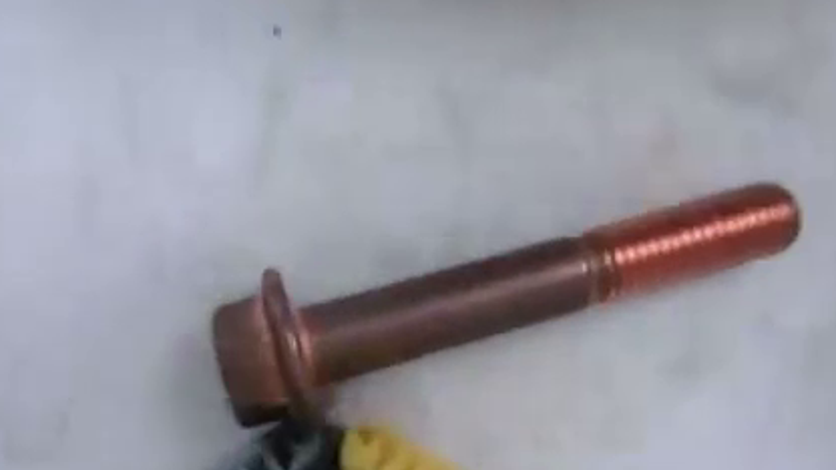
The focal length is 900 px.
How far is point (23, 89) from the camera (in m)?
0.12
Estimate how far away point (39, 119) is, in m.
0.12
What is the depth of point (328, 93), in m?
0.13
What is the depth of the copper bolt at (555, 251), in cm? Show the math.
True span ≈ 8.3 cm
Endpoints: (218, 365), (759, 183)
Span in the image = √((759 − 218)² + (365 − 183)²) = 571 px
Distance from the camera = focal length × true span ÷ span in the image = 900 × 8.3 ÷ 571 = 13.1 cm
